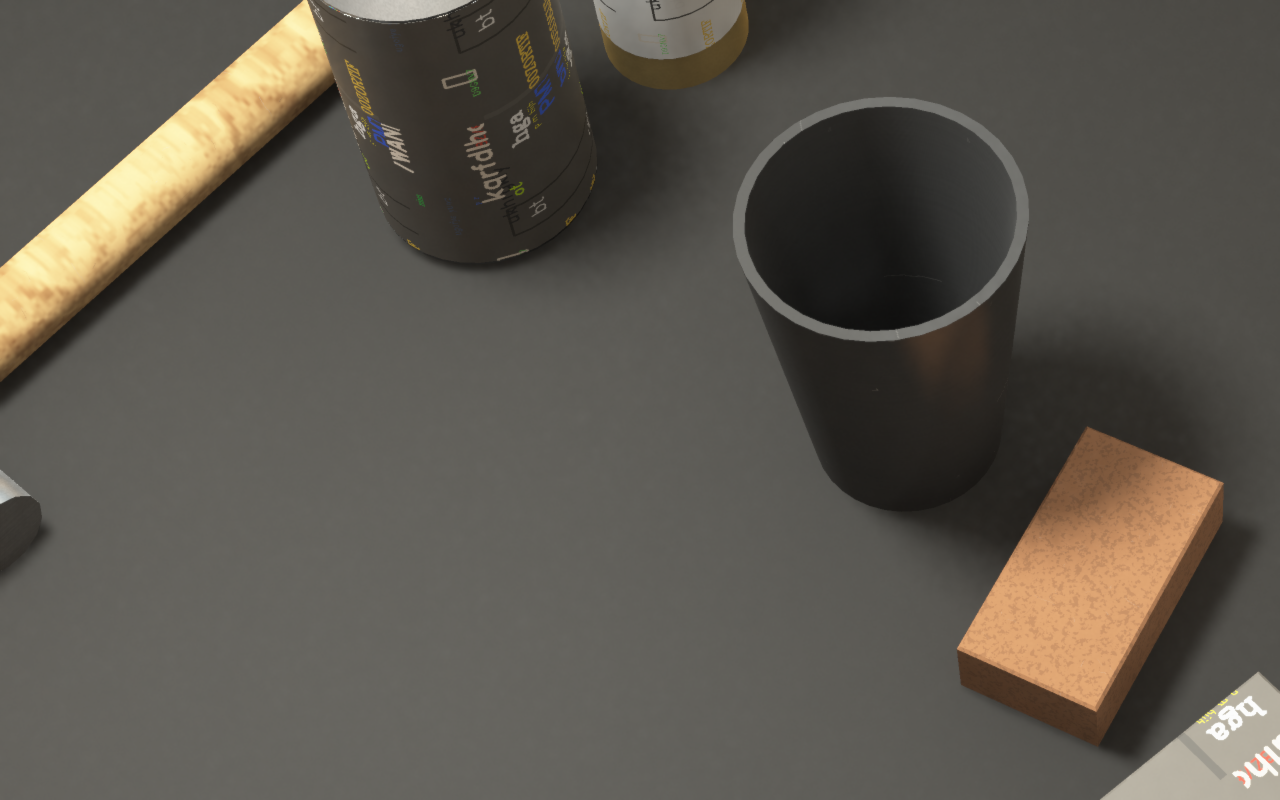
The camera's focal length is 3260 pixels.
Tell me how far it is between the cup at (890, 259) and the box at (1091, 585). Use m.
Approximately 0.105 metres.
Estimate depth: the spot at (1203, 518). Use m.
0.851 metres or so.
Let me know the depth of the cup at (890, 259). Use m.
0.880 metres from the camera.
Please tell me the depth of the spot at (541, 211) as seen from the camera. Use m.
Around 0.935 metres.
Find the distance between the box at (1091, 585) and the camera. Use m.
0.845 metres.
distance camera the spot at (885, 136)
Use m.
I'd say 0.842 metres.
Is the spot at (462, 273) nearer than 0.7 metres to the camera or not? (yes/no)
no
